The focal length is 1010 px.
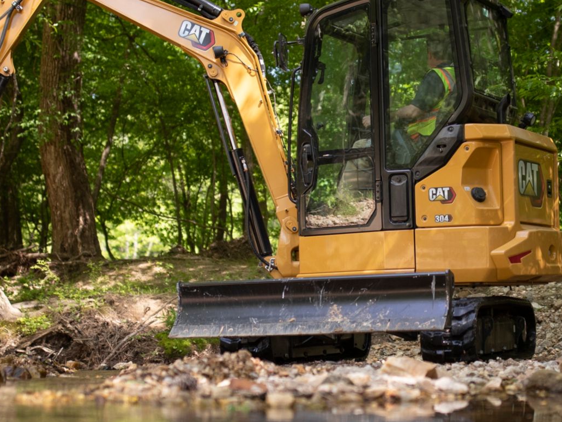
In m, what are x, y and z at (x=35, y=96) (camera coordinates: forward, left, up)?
(16.95, 3.89, 1.80)

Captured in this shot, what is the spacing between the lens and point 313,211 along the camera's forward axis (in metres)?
9.21

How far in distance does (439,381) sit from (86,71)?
37.1ft

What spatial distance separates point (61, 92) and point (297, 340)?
24.0ft

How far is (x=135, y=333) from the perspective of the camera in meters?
11.5

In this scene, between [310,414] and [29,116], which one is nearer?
[310,414]

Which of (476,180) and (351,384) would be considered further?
(476,180)

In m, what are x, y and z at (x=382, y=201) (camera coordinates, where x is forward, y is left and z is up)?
(8.78, -0.89, 0.08)

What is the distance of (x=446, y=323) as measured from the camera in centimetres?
782

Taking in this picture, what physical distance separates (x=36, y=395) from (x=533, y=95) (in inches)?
368

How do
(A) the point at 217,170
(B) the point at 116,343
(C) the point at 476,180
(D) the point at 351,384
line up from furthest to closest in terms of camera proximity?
(A) the point at 217,170 → (B) the point at 116,343 → (C) the point at 476,180 → (D) the point at 351,384

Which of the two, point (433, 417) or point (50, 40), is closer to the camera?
point (433, 417)

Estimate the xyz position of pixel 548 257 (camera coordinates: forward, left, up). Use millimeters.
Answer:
(8822, -2375, -413)

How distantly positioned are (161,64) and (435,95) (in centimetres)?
1059

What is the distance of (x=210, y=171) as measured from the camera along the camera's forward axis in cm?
2383

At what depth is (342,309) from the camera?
329 inches

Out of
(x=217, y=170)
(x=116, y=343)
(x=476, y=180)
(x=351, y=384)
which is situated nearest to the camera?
(x=351, y=384)

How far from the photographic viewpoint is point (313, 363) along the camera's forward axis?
9539 mm

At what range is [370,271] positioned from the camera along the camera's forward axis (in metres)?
8.80

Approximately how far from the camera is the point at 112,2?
10506 mm

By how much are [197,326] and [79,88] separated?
25.1 ft

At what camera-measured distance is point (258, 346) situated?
9.54 m

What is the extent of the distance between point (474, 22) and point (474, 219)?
1.76 meters
